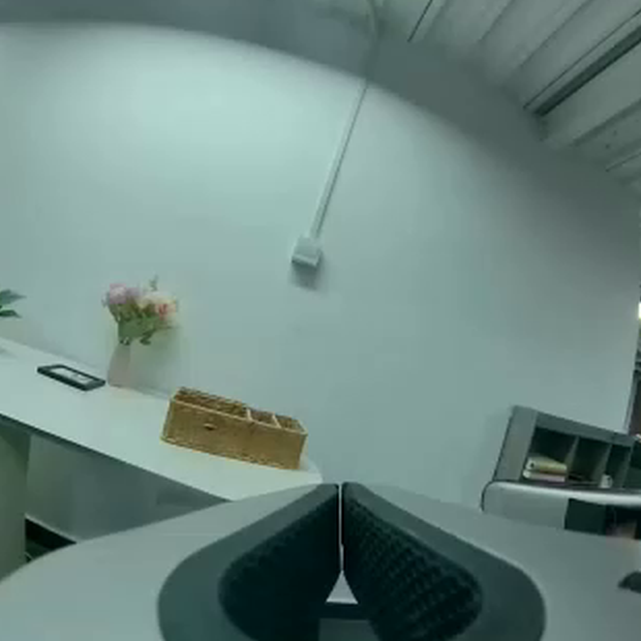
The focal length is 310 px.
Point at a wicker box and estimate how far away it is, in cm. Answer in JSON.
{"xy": [232, 426], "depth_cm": 65.0}
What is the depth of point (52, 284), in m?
0.890
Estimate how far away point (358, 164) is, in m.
1.180
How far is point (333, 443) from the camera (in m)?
1.094
